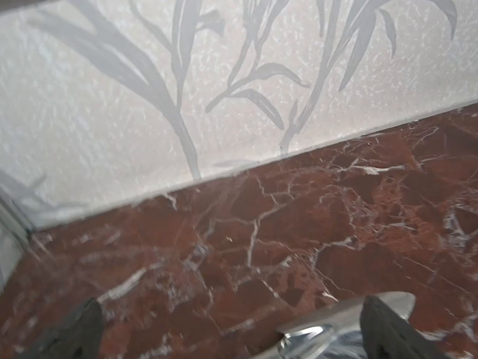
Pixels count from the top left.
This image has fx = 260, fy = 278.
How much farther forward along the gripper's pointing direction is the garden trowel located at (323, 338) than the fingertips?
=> 104 mm.
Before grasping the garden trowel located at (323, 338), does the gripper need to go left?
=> No.
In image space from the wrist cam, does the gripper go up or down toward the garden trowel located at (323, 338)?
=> Down.
